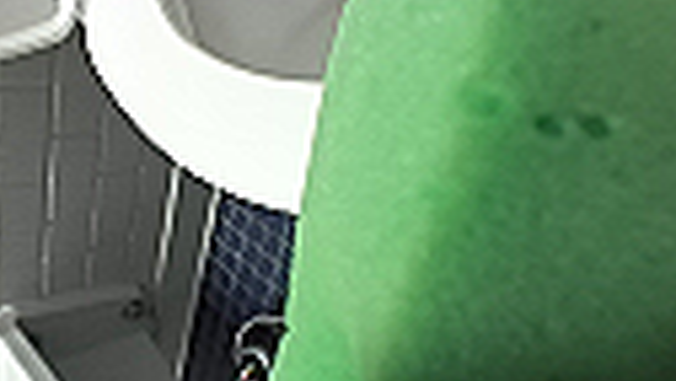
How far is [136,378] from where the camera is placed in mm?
969

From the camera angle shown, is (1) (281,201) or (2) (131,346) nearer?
(1) (281,201)

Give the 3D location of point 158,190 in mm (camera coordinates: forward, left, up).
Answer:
(967, 368, 0)

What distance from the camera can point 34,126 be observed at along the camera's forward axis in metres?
0.739

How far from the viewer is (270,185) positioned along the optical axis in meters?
0.291

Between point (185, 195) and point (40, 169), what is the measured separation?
0.938 ft

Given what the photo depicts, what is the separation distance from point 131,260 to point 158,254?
0.061 m

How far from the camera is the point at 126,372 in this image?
971mm

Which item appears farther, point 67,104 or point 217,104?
point 67,104

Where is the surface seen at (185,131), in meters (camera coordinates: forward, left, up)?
(0.338, 0.110, 0.042)

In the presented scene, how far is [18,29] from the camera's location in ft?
1.310

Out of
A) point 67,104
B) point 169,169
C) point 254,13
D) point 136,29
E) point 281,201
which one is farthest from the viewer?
point 169,169

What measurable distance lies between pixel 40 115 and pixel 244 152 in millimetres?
597

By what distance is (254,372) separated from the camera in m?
0.564

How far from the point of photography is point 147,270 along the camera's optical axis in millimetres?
1046

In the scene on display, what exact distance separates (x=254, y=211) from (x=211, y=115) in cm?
67.4

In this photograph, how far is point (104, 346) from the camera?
1.001 metres

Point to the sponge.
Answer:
[555, 195]
